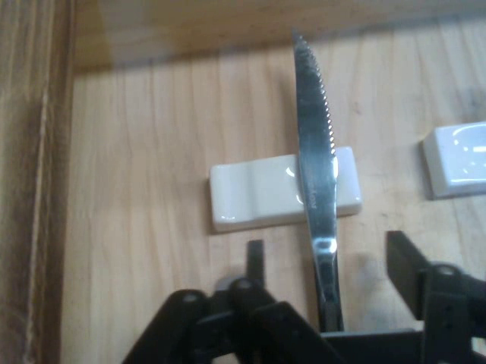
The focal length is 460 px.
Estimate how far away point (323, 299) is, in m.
0.21
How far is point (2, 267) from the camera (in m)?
0.13
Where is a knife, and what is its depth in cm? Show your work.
Location: (317, 161)
Endpoints: (301, 182), (336, 180)
Span in pixels = √((336 − 301)² + (182 − 180)²) = 35 px
True span ≈ 1.7 cm
Depth = focal length × true span / span in pixels = 460 × 1.7 / 35 = 22.3 cm
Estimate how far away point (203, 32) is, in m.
0.26
